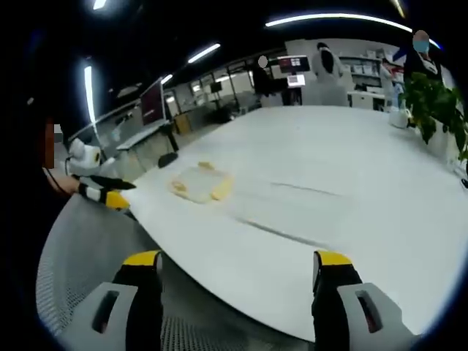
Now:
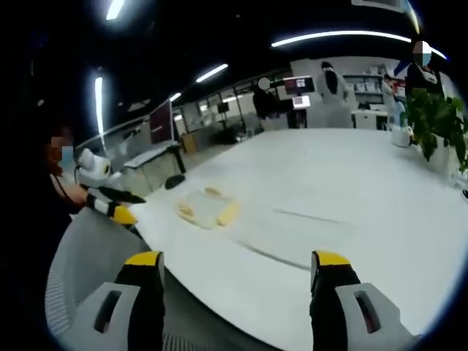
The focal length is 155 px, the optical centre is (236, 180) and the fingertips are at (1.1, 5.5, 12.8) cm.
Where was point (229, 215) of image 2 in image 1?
[224, 189]
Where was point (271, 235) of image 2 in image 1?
[268, 208]
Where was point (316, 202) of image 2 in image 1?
[313, 175]
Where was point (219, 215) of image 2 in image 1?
[214, 190]
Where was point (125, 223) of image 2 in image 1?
[118, 207]
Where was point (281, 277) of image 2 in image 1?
[280, 252]
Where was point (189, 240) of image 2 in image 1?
[183, 217]
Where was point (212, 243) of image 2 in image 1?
[207, 219]
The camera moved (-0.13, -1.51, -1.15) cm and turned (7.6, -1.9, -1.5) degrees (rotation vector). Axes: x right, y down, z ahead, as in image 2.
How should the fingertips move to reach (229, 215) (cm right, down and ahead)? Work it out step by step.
Match in image 1: (224, 189)
Lens distortion: small
With the camera's turn undone = (224, 189) rotated by (-7.6, 1.9, 1.5) degrees = (229, 210)
Disparity in y = 210 - 215 = -5 px, too small to triangulate
Depth ≈ 34.1 cm
Right of the camera ≈ -1.6 cm
Down from the camera ≈ 7.9 cm
Offset = (right, down, depth) - fingertips = (-1.6, 7.9, 34.1) - (1.1, 5.5, 12.8) = (-2.7, 2.4, 21.3) cm
Between the fingers? no
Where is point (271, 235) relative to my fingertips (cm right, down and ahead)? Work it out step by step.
Match in image 1: (268, 208)
Lens distortion: small
With the camera's turn undone = (268, 208) rotated by (-7.6, 1.9, 1.5) degrees = (274, 231)
Disparity in y = 231 - 235 = -4 px, too small to triangulate
Depth ≈ 26.2 cm
Right of the camera ≈ 6.3 cm
Down from the camera ≈ 9.9 cm
Offset = (right, down, depth) - fingertips = (6.3, 9.9, 26.2) - (1.1, 5.5, 12.8) = (5.2, 4.4, 13.4) cm
Between the fingers? no
